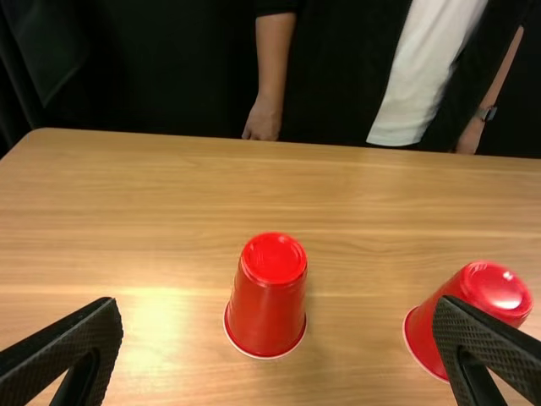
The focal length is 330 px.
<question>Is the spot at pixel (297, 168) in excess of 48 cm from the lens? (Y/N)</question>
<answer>Y</answer>
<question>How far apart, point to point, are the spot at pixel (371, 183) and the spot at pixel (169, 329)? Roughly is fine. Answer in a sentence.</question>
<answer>A string stretched from the spot at pixel (371, 183) to the spot at pixel (169, 329) would measure 41 cm.</answer>
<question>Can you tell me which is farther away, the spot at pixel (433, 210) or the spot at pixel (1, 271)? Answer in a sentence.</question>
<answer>Given the spot at pixel (433, 210) and the spot at pixel (1, 271), the farther one from the lens is the spot at pixel (433, 210).</answer>
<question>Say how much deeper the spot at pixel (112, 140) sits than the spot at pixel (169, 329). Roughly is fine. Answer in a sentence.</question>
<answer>The camera's distance to the spot at pixel (112, 140) is greater than its distance to the spot at pixel (169, 329) by 25 cm.</answer>
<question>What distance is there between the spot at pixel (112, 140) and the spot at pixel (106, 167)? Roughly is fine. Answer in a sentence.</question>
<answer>The actual distance between the spot at pixel (112, 140) and the spot at pixel (106, 167) is close to 8 cm.</answer>
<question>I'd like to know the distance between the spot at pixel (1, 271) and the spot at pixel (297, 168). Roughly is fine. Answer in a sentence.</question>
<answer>The estimated distance from the spot at pixel (297, 168) to the spot at pixel (1, 271) is 45 cm.</answer>
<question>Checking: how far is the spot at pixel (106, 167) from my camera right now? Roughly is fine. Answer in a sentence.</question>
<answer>The camera is separated from the spot at pixel (106, 167) by 56 cm.</answer>
